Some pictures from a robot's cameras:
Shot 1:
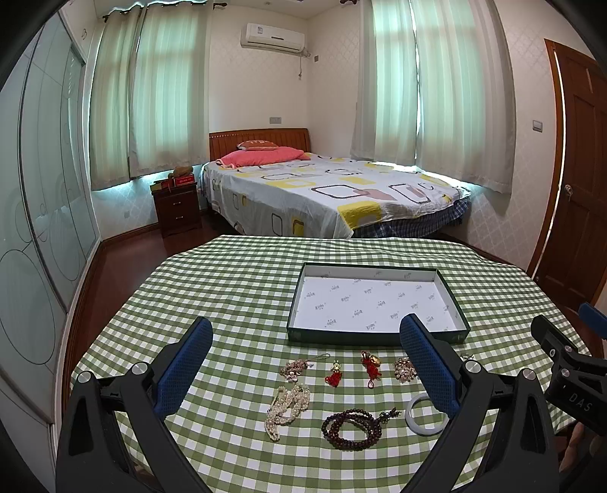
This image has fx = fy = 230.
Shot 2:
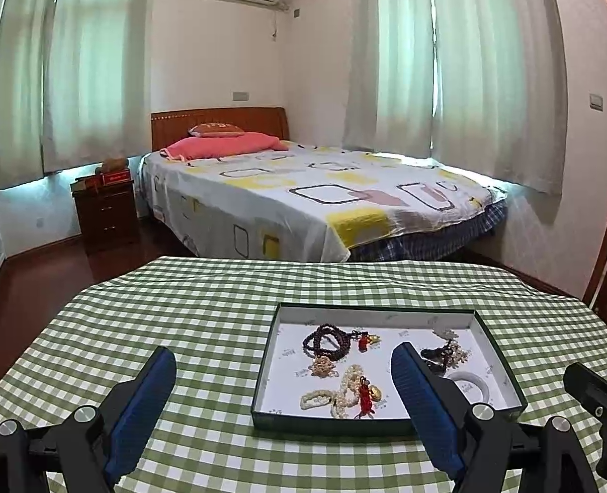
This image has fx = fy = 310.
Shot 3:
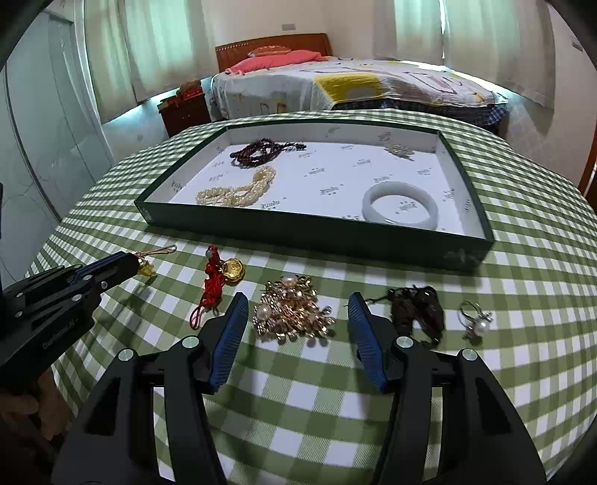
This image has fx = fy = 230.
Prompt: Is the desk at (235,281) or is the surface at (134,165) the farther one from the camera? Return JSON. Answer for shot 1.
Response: {"value": "surface at (134,165)"}

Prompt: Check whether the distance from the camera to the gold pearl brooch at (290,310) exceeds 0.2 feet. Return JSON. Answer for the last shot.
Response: {"value": true}

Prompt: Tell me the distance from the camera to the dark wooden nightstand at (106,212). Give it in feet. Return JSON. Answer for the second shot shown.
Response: {"value_ft": 6.1}

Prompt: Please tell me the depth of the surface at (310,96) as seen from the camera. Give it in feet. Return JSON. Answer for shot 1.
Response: {"value_ft": 8.7}

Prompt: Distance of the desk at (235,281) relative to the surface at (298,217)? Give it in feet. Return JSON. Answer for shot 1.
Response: {"value_ft": 1.7}

